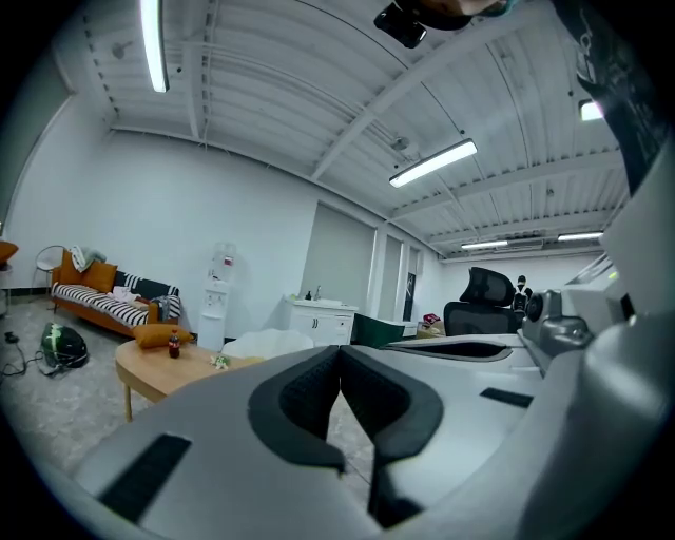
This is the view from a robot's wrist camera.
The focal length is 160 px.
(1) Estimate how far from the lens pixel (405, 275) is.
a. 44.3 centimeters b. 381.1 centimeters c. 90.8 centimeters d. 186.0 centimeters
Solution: b. 381.1 centimeters
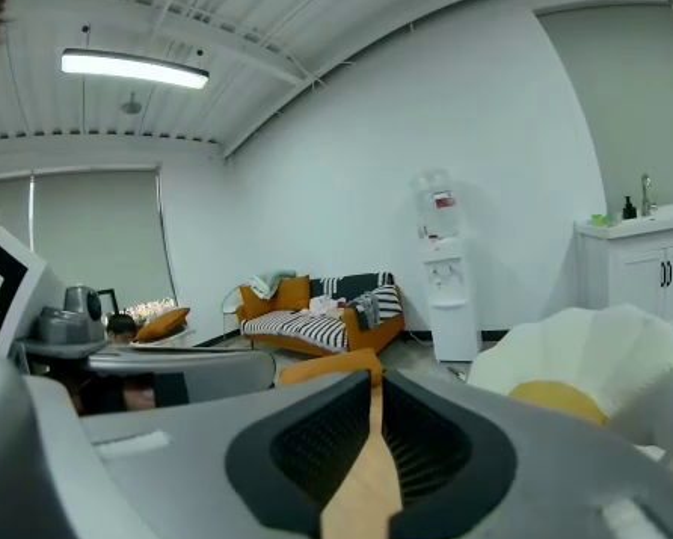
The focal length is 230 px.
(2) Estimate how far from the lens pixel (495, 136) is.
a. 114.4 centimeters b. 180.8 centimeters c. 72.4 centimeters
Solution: a. 114.4 centimeters
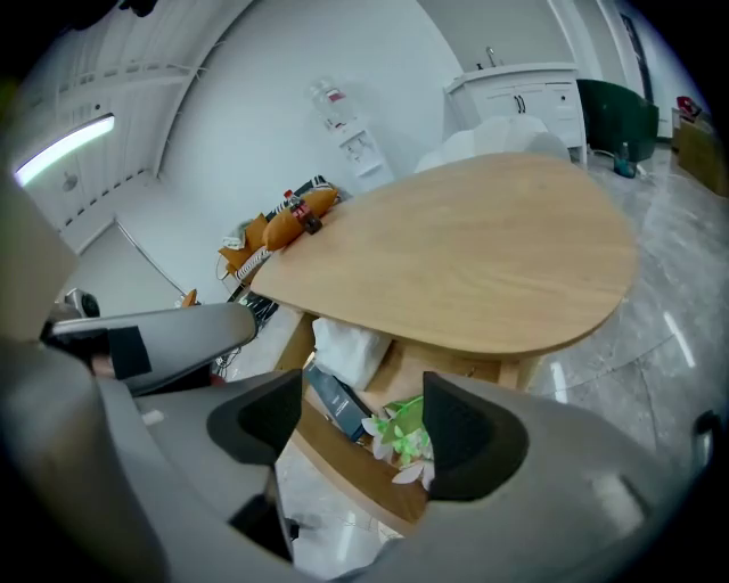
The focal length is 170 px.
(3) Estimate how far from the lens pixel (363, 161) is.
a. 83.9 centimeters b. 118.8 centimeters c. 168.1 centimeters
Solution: b. 118.8 centimeters
